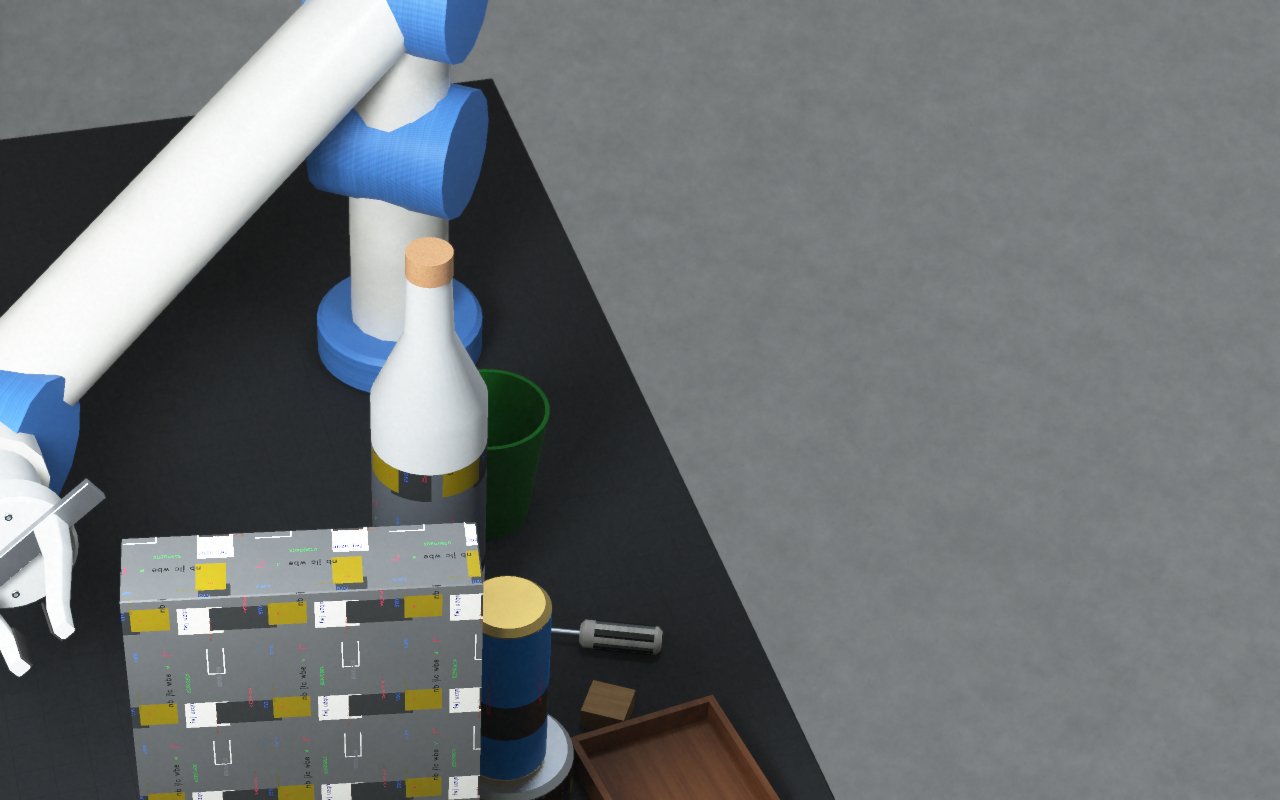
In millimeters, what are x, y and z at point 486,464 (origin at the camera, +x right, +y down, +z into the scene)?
(-101, 42, 1728)

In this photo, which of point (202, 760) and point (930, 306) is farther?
point (930, 306)

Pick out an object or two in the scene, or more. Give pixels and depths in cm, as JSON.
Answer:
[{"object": "can", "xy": [514, 677], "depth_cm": 158.1}, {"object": "bottle", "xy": [429, 409], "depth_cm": 166.1}]

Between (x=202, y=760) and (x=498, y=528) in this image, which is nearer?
(x=202, y=760)

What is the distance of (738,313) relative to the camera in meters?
3.368

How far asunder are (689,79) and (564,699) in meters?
2.141

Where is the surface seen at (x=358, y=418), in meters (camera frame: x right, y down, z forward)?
(-0.210, 0.014, 1.958)

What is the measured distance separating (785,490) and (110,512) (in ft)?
4.464

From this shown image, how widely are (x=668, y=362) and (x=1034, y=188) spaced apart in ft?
2.146

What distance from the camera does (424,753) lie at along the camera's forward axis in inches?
59.24

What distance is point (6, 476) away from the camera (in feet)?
5.214

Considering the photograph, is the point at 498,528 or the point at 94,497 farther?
the point at 498,528

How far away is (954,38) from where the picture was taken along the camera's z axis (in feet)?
12.810

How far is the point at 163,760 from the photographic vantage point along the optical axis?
148.1cm

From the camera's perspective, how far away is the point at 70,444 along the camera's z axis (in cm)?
171.1

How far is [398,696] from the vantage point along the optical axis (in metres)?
1.472

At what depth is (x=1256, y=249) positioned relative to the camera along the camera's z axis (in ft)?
11.594

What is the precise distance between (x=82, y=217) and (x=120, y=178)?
2.39 inches
